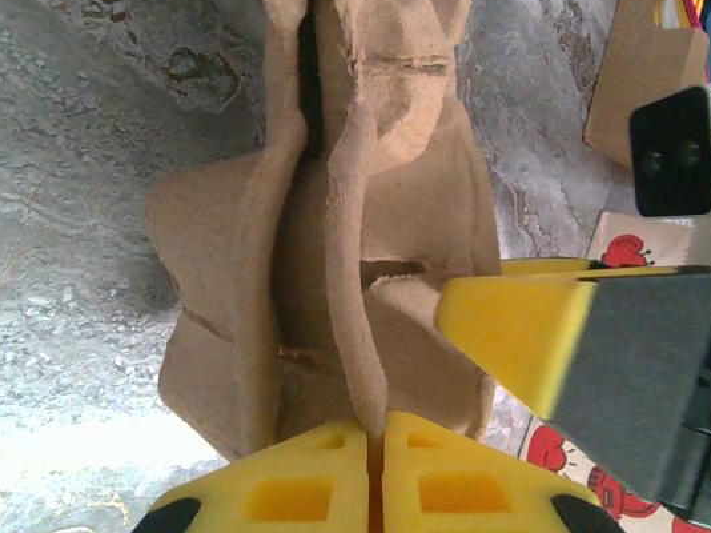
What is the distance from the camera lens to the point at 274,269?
97mm

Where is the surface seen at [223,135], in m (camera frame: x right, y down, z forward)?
(-0.038, -0.038, 0.149)

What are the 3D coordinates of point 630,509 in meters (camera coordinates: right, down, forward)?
(0.173, 0.153, 0.328)

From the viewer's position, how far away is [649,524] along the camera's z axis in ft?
1.05

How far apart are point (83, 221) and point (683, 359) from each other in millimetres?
151

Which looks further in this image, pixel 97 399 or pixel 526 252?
pixel 526 252

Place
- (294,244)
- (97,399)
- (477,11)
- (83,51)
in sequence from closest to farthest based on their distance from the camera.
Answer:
(294,244) → (83,51) → (97,399) → (477,11)

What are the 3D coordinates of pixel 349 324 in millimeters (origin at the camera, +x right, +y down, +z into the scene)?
(-1, 9, 79)

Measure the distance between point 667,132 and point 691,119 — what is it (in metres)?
0.01

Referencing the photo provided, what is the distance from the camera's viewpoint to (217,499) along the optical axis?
6.5cm

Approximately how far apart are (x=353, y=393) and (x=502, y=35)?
20.5cm

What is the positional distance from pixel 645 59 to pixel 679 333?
0.762 feet

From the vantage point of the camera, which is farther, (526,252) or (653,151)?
(526,252)

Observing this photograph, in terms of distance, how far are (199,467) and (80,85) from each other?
122mm

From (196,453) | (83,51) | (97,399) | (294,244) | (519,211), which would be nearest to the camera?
(294,244)

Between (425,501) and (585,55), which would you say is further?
(585,55)

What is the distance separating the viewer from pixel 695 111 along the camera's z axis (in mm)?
160

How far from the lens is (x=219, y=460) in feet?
0.59

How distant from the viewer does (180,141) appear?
0.461 feet

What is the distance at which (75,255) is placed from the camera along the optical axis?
0.13m

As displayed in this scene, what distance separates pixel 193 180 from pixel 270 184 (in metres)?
0.03

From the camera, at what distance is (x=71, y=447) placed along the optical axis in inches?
5.63

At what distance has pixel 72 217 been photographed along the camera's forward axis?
127 mm
